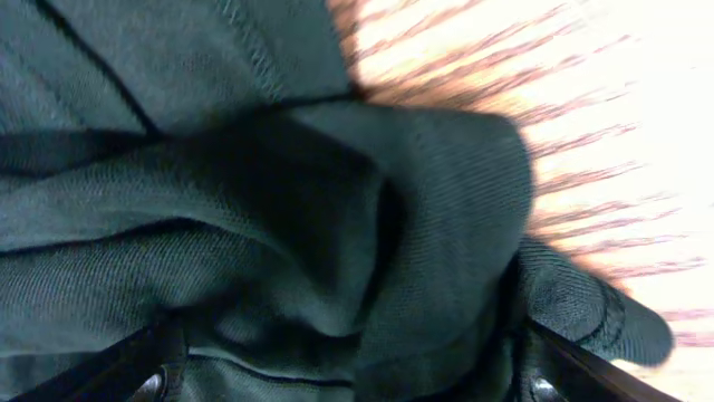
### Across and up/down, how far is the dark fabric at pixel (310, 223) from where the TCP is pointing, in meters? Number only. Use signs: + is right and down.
-0.010, -0.032

